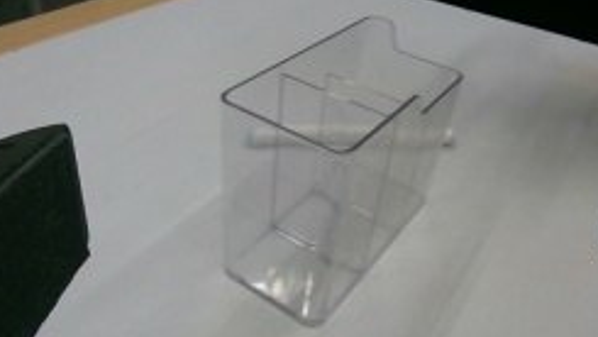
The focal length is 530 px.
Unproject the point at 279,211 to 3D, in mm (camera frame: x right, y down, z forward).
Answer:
(-8, 18, 226)

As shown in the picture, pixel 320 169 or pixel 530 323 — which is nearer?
pixel 320 169

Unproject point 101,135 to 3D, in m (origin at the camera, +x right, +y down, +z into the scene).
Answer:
(-0.136, -0.023, 0.366)

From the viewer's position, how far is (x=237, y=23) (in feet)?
1.787

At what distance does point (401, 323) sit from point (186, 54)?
321 mm

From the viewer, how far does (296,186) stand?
21.3 cm

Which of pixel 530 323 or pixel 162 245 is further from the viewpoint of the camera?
pixel 162 245

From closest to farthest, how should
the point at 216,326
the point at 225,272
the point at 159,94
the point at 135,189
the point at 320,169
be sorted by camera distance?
the point at 320,169
the point at 216,326
the point at 225,272
the point at 135,189
the point at 159,94

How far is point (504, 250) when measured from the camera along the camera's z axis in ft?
0.990

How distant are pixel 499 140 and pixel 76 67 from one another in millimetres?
345

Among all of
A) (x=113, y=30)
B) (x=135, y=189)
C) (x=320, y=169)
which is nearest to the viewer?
(x=320, y=169)

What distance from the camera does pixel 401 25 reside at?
0.569 metres

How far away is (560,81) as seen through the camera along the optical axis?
48.6 cm

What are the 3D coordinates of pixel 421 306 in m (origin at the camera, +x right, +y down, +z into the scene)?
(0.061, 0.069, 0.265)

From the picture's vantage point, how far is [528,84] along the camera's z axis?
47.9cm

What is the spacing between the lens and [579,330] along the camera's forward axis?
259mm

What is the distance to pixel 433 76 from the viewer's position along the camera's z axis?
0.291 metres

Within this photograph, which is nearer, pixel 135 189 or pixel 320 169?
pixel 320 169

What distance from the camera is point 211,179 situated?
33.7 cm

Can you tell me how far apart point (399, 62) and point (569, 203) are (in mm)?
150

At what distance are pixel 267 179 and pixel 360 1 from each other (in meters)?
0.460

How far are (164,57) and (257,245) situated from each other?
0.910 ft

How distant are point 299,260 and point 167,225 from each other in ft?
0.325
